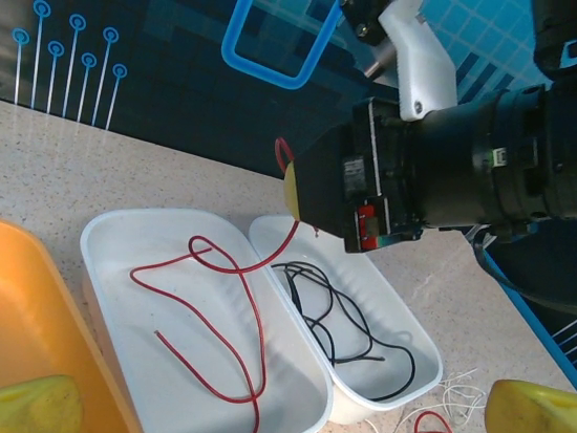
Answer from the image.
How far would the fingers have to move in a straight line to touch the orange tray at (15, 327)? Use cm. -> roughly 30.7 centimeters
What is the vertical displacement of the white plastic tray at (194, 430) from the gripper axis in the gripper's frame? Use cm. -> 20.4 centimeters down
From the fingertips, how far forward (along the gripper axis) is the white plastic tray at (194, 430)? Use cm. -> roughly 15.7 centimeters
